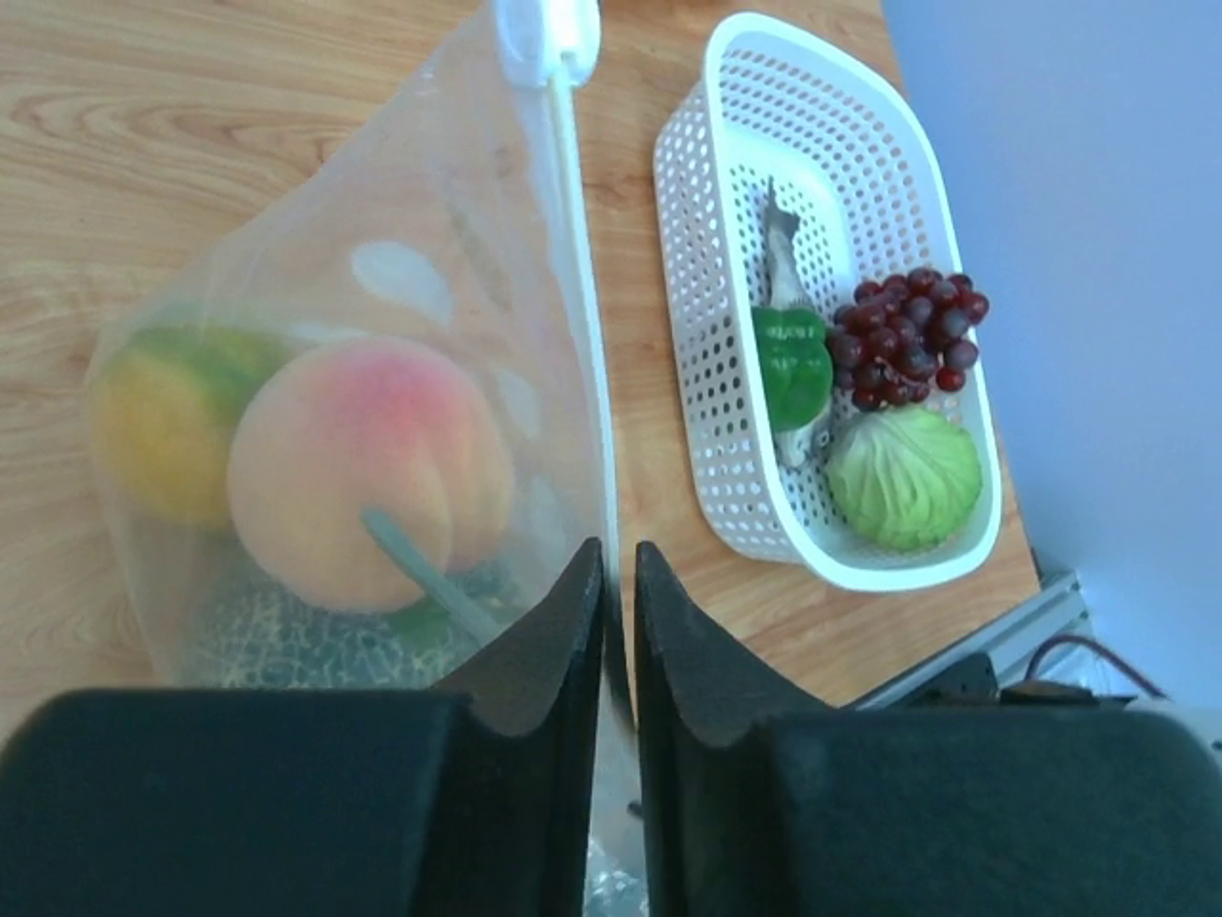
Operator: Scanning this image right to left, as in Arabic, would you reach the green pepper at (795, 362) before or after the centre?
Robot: before
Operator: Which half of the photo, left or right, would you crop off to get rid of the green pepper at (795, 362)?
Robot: right
